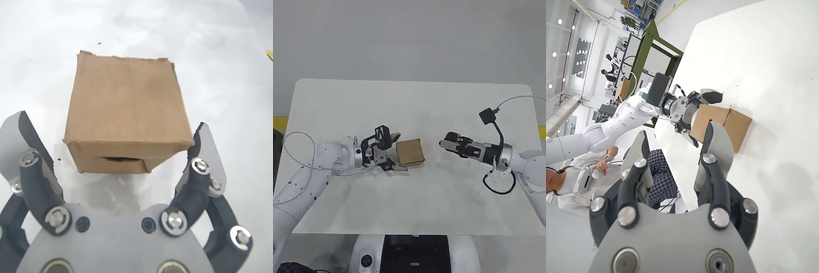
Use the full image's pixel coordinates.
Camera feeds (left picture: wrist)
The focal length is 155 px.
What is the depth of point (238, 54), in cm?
28.7
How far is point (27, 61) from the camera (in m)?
0.222
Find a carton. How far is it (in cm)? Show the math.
Position in the image: (127, 110)
Edge pixels: (68, 110), (188, 121)
Span in pixels = √((188 − 68)² + (121 − 110)²) = 121 px
Actual span ≈ 7.6 cm
Distance from the camera = focal length × actual span / span in pixels = 155 × 7.6 / 121 = 9.7 cm
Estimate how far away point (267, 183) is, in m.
0.171
